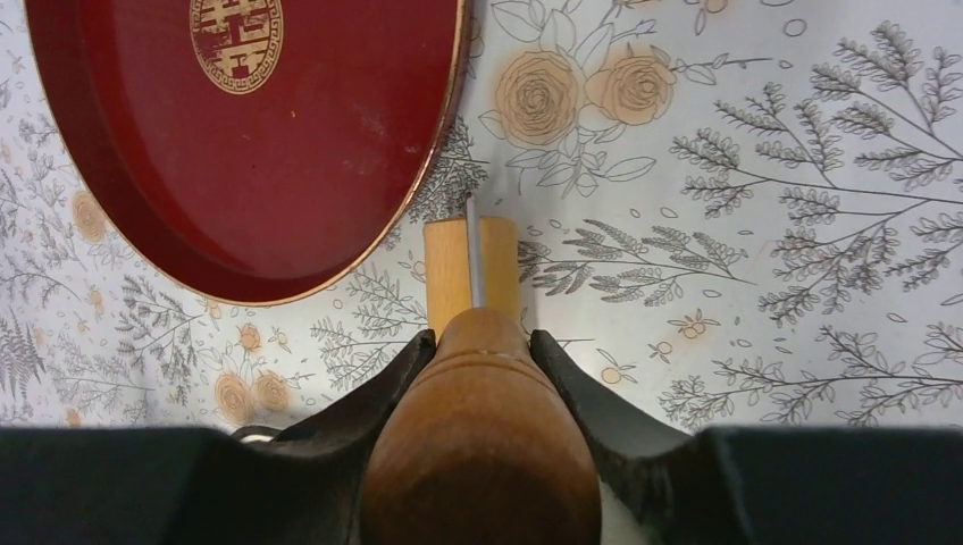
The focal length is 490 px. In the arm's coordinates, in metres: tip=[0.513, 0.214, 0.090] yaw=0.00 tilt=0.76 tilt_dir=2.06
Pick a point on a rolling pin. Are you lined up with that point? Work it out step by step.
Rolling pin: pixel (479, 477)
Going straight down, the gripper lands at: (560, 281)
Gap right in the picture ≈ 0.034 m, after correcting for the viewing angle (in raw pixels, the point is left of the landing spot)
Gap up in the picture ≈ 0.009 m, after correcting for the viewing angle (in raw pixels, the point is below the landing spot)
Picture right, in the arm's axes = (cos(yaw), sin(yaw)) = (cos(0.00), sin(0.00)) = (1.000, 0.000)
Picture up, in the arm's axes = (-sin(yaw), cos(yaw)) = (0.000, 1.000)
Move = gap right · picture right + gap up · picture up = 0.034 · (1.000, 0.000) + 0.009 · (0.000, 1.000) = (0.034, 0.009) m
Goal = tip + move = (0.513, 0.214) + (0.034, 0.009) = (0.547, 0.223) m
Length of the move = √(0.034² + 0.009²) = 0.035 m
Lined up (within 0.02 m)? 0.035 ≥ 0.02, so no
